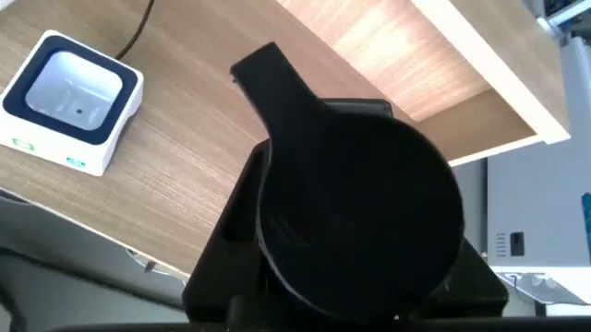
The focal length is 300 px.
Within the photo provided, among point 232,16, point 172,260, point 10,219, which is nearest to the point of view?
point 172,260

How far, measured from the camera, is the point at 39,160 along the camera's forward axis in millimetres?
313

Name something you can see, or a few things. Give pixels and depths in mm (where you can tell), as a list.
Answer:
- black bottle (355, 217)
- scanner (68, 101): 292 mm

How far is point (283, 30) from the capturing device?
53.1 cm

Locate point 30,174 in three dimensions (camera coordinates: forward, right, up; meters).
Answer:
(0.306, -0.274, -0.011)

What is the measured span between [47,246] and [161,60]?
705 mm

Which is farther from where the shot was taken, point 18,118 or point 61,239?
point 61,239

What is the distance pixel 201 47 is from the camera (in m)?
0.447

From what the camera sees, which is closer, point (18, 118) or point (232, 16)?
point (18, 118)

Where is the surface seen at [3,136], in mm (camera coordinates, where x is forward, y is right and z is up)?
(276, -272, 26)

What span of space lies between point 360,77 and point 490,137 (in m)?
0.246

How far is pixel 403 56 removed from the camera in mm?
499

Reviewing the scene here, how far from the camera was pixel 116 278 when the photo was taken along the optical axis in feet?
2.988

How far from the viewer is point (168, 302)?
0.956 metres

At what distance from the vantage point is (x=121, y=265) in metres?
0.926

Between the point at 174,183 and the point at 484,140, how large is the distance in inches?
17.96

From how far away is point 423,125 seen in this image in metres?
0.587

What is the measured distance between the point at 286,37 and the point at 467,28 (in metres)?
0.343
